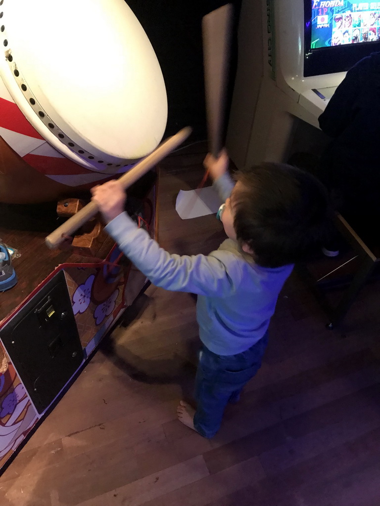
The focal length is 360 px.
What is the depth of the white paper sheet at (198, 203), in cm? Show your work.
Edges: (175, 206), (222, 201)
Real size: about 23.5 cm
Size in the image = sqrt((222 - 175)^2 + (206 - 201)^2) = 47 px
Distance from the camera = focal length * real size / size in the image = 360 * 23.5 / 47 = 180.0 cm
